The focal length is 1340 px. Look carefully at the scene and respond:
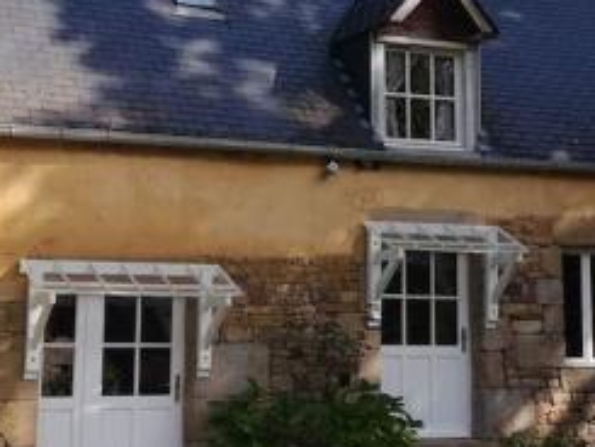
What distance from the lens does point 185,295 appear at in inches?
448

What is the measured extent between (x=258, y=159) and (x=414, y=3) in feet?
7.39

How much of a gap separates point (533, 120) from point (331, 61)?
220cm

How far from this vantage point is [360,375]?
40.6 ft

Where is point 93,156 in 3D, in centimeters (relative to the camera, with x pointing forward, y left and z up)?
(1128, 169, 56)

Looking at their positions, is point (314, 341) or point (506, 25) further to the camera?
point (506, 25)

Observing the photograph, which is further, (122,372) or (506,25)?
(506,25)

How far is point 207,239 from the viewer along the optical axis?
38.5 ft

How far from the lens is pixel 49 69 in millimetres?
11561

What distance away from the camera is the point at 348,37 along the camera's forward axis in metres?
13.1

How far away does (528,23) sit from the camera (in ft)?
49.4

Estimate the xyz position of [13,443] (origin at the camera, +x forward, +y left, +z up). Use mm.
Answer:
(10837, 2222, -1713)

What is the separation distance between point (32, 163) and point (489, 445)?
5.14m

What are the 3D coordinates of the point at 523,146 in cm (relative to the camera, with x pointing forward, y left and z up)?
(1330, -225, 76)

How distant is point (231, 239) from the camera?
38.8 feet

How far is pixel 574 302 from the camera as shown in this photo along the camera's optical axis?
13873 mm

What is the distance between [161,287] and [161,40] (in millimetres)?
2526

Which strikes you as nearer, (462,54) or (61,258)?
(61,258)

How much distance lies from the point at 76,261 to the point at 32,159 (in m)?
0.90

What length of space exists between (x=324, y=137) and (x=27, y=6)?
2.92 meters

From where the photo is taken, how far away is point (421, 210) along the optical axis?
1278cm
